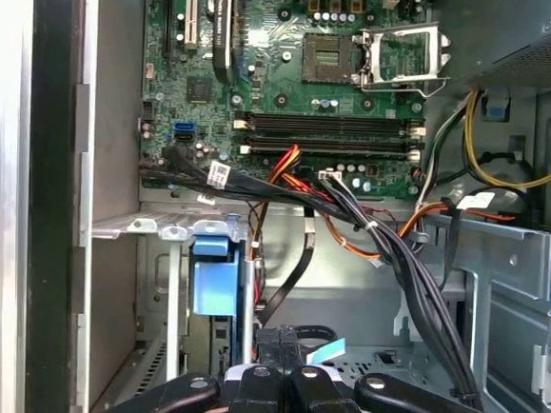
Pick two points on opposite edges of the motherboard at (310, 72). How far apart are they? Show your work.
True span ≈ 21.8 cm
Endpoints: (143, 64), (403, 77)
Span in the image = √((403 - 143)² + (77 - 64)²) = 260 px
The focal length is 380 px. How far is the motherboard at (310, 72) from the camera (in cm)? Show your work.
Distance = focal length · true span / span in the image = 380 · 21.8 / 260 = 31.9 cm
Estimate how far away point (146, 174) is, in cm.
29.4
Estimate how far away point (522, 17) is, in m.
0.220
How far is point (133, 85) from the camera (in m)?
0.305
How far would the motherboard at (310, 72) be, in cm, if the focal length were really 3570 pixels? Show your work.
Distance = focal length · true span / span in the image = 3570 · 21.8 / 260 = 299.3 cm
